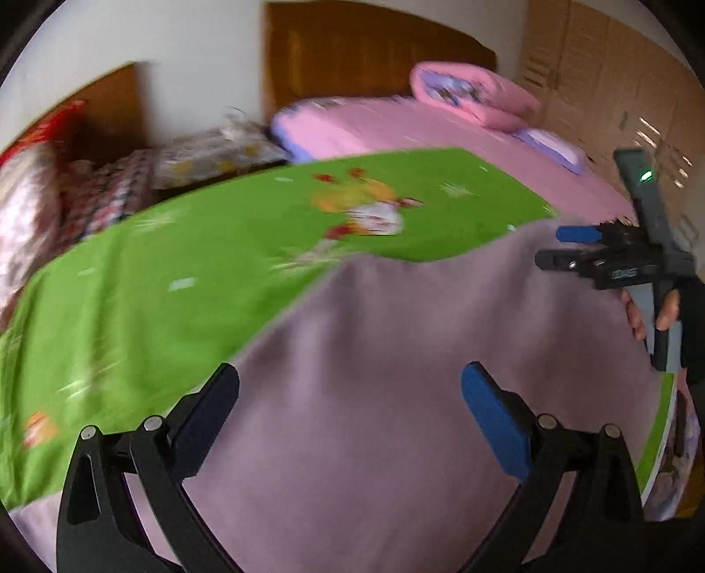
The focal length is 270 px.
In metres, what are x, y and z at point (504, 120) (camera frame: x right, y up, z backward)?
(0.774, 0.861, -1.014)

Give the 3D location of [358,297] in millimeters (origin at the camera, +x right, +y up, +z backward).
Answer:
(5, -3, -180)

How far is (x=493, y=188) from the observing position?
36.7cm

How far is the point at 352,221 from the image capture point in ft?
0.878

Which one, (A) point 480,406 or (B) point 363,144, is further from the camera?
(B) point 363,144

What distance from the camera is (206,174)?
0.849m

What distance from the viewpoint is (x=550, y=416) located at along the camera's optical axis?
6.3 cm

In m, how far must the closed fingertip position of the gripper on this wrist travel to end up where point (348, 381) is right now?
0.023

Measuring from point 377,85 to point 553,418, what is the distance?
1566 millimetres

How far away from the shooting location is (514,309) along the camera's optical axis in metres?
0.188

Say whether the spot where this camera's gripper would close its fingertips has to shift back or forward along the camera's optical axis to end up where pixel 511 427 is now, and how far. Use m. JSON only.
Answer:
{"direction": "back", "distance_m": 0.065}

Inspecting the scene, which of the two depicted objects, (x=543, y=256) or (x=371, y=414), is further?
(x=543, y=256)

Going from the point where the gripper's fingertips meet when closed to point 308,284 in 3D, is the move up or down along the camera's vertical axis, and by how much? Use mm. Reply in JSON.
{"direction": "up", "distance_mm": 40}

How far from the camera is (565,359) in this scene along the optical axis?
16.0 cm

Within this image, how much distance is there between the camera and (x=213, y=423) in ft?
0.268

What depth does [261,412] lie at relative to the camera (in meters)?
0.130

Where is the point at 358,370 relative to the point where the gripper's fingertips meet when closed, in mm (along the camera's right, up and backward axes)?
(4, -10, -21)

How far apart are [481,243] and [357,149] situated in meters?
0.559

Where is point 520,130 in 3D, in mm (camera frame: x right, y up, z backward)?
(926, 886, -1087)

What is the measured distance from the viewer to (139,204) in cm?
64.8

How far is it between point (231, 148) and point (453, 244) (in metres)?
0.959

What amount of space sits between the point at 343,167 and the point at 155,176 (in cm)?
85.0

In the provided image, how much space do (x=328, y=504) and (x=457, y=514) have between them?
2.72 inches

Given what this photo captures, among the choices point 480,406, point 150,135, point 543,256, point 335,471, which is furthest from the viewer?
point 150,135

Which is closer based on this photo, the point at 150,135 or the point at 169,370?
the point at 169,370

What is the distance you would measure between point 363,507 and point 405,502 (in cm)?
2.1

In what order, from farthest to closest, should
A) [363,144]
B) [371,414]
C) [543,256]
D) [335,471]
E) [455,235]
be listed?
[363,144] → [455,235] → [543,256] → [371,414] → [335,471]
